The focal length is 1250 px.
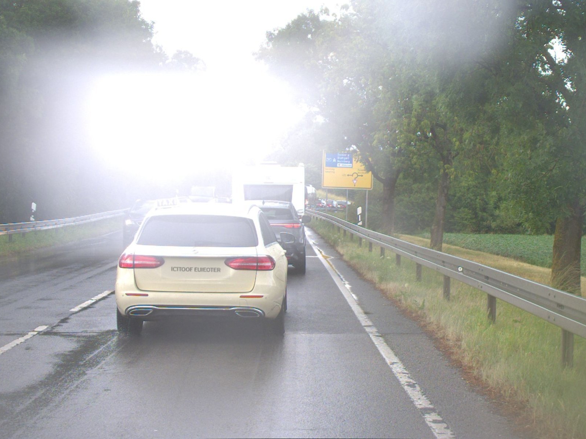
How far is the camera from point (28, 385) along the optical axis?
10.0 meters

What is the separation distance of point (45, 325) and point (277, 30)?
162 feet

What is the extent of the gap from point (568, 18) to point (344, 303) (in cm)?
584

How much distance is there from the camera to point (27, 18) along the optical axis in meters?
49.6

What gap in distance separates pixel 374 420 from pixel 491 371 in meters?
2.37

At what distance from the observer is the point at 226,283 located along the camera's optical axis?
1283cm

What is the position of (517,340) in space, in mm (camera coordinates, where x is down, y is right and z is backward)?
(1153, 2156, -12056)

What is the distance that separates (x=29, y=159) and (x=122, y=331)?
39852mm

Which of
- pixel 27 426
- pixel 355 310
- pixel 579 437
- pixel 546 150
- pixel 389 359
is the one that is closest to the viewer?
pixel 579 437

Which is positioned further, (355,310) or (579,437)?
(355,310)

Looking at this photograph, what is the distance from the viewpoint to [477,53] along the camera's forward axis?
2117 centimetres

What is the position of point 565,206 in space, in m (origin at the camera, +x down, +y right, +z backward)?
(-0.22, 4.48, -20.61)

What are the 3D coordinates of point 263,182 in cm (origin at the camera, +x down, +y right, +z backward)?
(-113, -91, -3895)

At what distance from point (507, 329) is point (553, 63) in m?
10.6

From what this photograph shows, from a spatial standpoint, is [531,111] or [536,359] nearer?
[536,359]

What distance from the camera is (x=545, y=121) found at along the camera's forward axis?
2451 cm

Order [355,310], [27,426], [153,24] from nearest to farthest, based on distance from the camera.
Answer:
[27,426], [355,310], [153,24]

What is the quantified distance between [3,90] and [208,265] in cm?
3396

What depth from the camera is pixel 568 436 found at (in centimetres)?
774

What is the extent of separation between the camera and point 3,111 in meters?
50.5

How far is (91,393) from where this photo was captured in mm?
9680

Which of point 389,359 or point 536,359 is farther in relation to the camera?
point 389,359

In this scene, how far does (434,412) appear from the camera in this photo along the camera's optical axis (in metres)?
9.03
